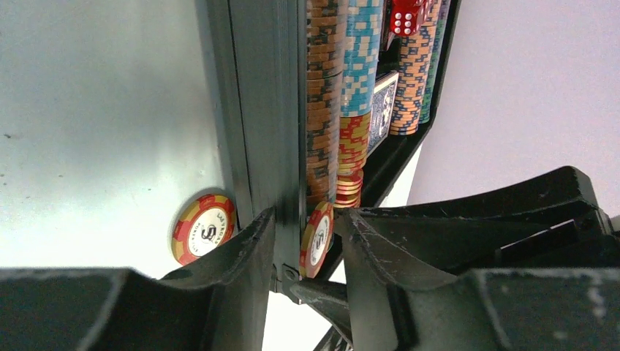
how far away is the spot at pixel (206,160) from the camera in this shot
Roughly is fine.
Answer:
Estimated at 15 cm.
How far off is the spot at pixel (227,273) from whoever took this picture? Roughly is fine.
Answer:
Somewhere near 7 cm.
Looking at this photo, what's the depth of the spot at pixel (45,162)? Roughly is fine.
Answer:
Roughly 9 cm from the viewpoint.
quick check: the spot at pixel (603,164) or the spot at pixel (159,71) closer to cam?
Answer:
That would be the spot at pixel (159,71).
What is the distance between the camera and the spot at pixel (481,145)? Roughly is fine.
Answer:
Somewhere near 68 cm.
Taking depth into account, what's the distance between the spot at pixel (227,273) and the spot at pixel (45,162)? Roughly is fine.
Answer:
Roughly 7 cm in a straight line.
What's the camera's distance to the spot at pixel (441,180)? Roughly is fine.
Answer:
Looks like 73 cm.
